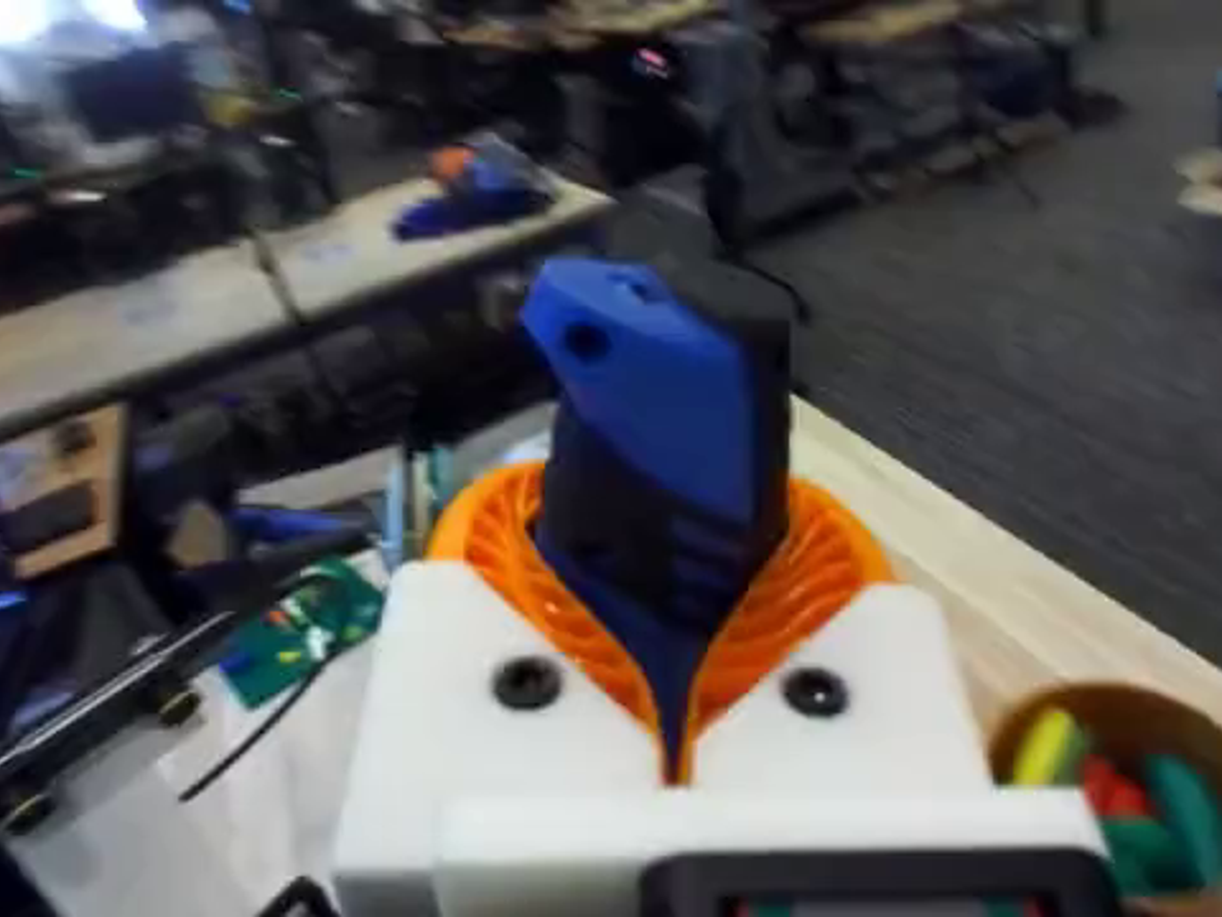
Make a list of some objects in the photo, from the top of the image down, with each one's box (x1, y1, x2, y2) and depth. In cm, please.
black monitor: [61, 46, 201, 143], 447.7 cm
yellow block: [1011, 708, 1087, 785], 52.0 cm
green block: [1100, 818, 1191, 894], 45.9 cm

